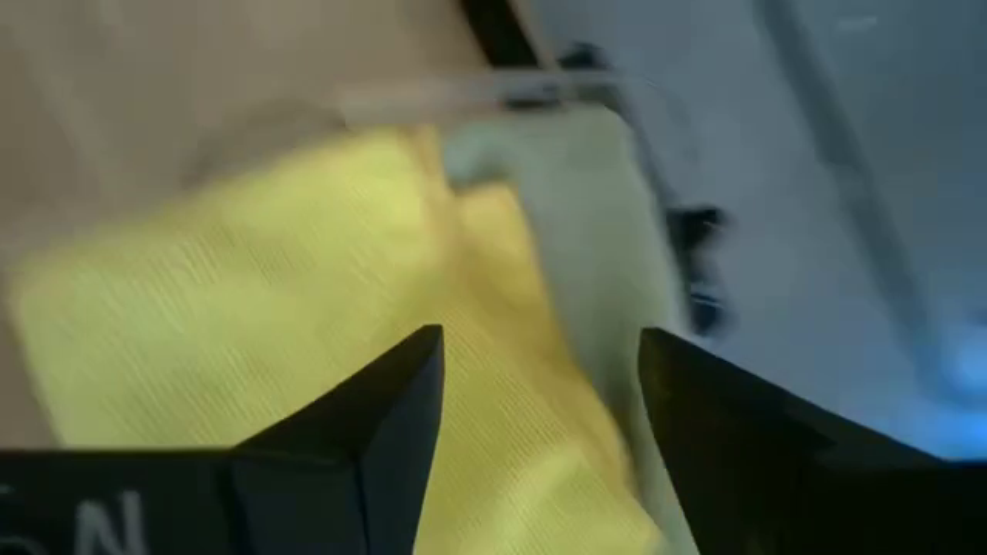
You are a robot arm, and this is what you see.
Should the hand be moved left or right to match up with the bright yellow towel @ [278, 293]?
Left.

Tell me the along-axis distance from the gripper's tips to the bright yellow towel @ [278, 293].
Approx. 2 inches.

